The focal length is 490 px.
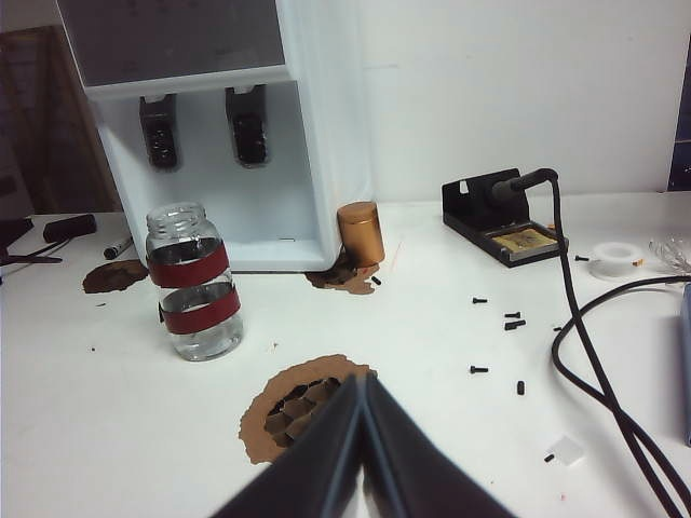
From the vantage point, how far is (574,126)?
0.682m

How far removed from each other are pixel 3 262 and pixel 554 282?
0.742 metres

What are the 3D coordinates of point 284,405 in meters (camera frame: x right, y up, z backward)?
(-0.051, -0.112, -0.375)

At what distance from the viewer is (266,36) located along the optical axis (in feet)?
1.491

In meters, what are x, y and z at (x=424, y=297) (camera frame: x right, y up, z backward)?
(0.074, -0.040, -0.498)

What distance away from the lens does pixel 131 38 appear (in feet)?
1.576

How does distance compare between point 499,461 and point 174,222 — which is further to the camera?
point 174,222

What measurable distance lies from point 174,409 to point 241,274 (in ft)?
0.759

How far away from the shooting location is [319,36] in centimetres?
51.0

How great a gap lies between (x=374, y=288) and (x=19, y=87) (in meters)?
2.106

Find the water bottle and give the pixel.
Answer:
(194, 283)

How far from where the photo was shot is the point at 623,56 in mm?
633

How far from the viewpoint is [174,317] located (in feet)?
1.349

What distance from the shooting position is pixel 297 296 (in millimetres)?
532

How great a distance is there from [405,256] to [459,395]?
0.255m

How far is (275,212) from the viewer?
0.596 meters

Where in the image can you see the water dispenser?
[313,162]

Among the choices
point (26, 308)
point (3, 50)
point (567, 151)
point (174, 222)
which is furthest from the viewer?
point (3, 50)
